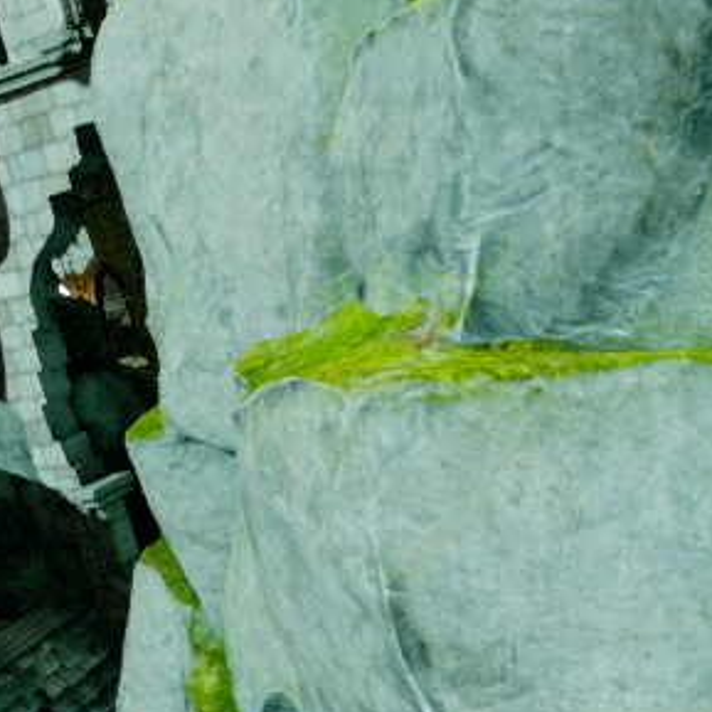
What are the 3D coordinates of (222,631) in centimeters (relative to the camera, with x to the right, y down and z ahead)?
(-88, 189, 537)

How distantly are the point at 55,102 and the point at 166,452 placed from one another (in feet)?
27.7

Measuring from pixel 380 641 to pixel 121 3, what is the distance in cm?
470

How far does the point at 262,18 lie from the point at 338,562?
296 cm

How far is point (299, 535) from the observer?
2.49 meters

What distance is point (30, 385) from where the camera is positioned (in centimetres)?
1355

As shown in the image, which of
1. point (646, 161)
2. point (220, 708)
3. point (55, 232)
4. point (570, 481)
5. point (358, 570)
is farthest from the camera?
point (55, 232)

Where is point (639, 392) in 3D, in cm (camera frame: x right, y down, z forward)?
(74, 10, 198)

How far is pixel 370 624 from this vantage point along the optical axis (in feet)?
7.18

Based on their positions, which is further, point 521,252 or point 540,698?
point 521,252

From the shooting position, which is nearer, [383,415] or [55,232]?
[383,415]

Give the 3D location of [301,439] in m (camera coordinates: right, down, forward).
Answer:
(-0.16, 0.26, 2.41)

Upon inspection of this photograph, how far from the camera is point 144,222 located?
571 cm

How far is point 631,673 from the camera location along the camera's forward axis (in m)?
1.98

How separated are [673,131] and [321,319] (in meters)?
1.93

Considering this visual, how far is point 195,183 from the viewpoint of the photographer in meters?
4.63

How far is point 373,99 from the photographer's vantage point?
2988 millimetres

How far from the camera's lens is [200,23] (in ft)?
14.6

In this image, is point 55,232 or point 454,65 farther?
point 55,232

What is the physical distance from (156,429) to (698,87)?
13.3ft

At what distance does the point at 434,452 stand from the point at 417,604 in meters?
0.41

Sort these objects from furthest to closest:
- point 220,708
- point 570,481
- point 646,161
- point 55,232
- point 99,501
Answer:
point 99,501 → point 55,232 → point 220,708 → point 646,161 → point 570,481

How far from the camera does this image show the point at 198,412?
4.95m
